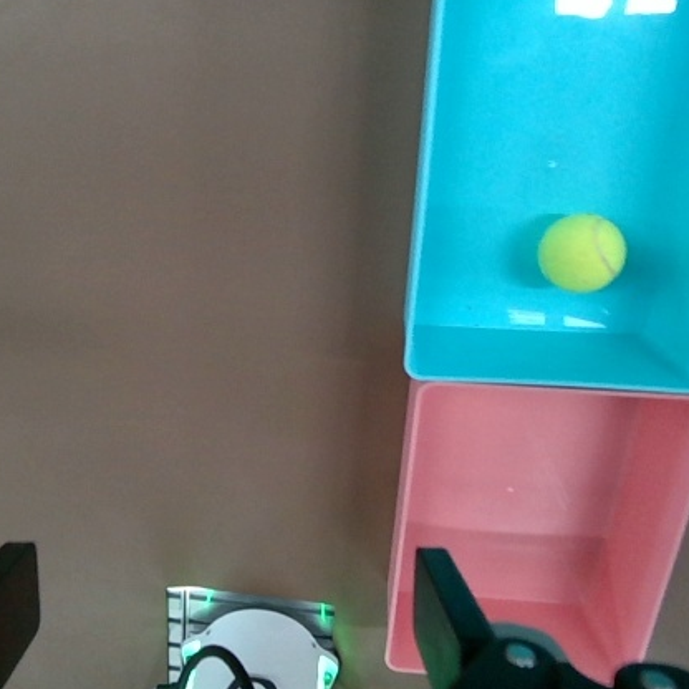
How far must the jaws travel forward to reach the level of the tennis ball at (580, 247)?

356 mm.

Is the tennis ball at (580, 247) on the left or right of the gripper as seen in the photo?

Right.

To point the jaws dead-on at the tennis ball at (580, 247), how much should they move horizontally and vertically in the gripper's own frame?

Right by 259 mm, up by 84 mm.

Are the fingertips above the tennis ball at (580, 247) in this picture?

No.

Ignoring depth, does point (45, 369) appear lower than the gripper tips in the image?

No.

